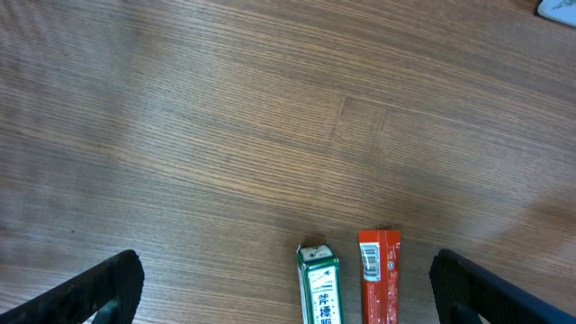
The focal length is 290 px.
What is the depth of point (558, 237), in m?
0.273
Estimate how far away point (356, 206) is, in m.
0.249
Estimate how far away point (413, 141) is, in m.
0.248
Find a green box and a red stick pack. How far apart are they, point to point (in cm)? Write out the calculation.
Green box: pixel (320, 290), depth: about 22.5 cm
Red stick pack: pixel (380, 279), depth: about 24.7 cm
Offset across the image: about 5.3 cm
Depth offset = 24.7 - 22.5 = 2.2 cm
Total distance = sqrt(offset across the image^2 + depth offset^2) = sqrt(5.3^2 + 2.2^2) = 5.7 cm
